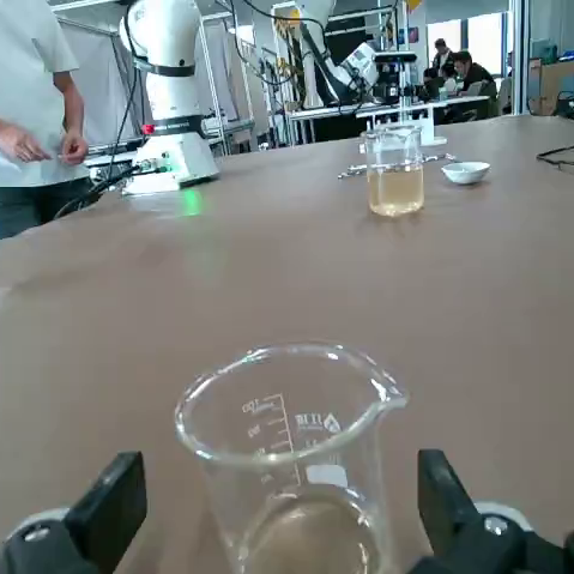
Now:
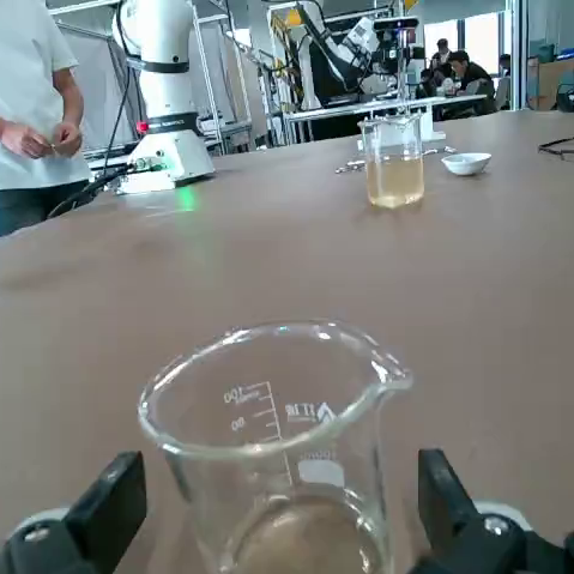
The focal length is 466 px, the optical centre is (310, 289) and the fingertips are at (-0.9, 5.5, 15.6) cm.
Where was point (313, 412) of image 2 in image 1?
[320, 421]
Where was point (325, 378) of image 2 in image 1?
[332, 393]
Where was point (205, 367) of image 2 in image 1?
[228, 381]
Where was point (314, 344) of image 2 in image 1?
[323, 363]
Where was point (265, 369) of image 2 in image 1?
[280, 384]
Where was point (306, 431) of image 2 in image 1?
[316, 442]
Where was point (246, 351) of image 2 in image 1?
[264, 369]
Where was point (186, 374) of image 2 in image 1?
[212, 388]
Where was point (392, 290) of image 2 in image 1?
[392, 301]
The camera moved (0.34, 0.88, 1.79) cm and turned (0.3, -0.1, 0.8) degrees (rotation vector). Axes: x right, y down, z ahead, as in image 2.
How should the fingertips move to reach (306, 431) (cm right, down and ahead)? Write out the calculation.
Same point in image 1: (316, 442)
Lens distortion: small, but the shift is too small to rely on once the turn is undone
Estimated depth ≈ 16.0 cm
Right of the camera = (x − centre x) × depth / focal length = (306 − 310) × 16.0 / 466 = -0.1 cm
Down from the camera = (y − centre y) × depth / focal length = (431 − 289) × 16.0 / 466 = 4.9 cm
Offset = (right, down, depth) − fingertips = (-0.1, 4.9, 16.0) − (-0.9, 5.5, 15.6) = (0.8, -0.6, 0.4) cm
Between the fingers? maybe
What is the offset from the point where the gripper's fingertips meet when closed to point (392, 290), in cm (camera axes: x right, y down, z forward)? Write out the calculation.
Same point in image 1: (392, 301)
Lens distortion: small
Corrected for the turn = (392, 301) rotated by (-0.3, 0.1, -0.8) degrees = (393, 302)
Shift in y = 302 − 290 = 12 px
Pixels from centre = 302 − 289 = 13 px
Depth = (focal length × move down − pixels from centre × move ahead) / shift = (466 × 0.88 − 13 × 1.79) / 12 = (410.08 − 23.27) / 12 = 386.81 / 12 = 32.2 cm
Right of the camera = (x − centre x) × depth / focal length = (392 − 310) × 32.2 / 466 = 5.7 cm
Down from the camera = (y − centre y) × depth / focal length = (290 − 289) × 32.2 / 466 = 0.1 cm
Offset = (right, down, depth) − fingertips = (5.7, 0.1, 32.2) − (-0.9, 5.5, 15.6) = (6.6, -5.4, 16.6) cm
Between the fingers? no
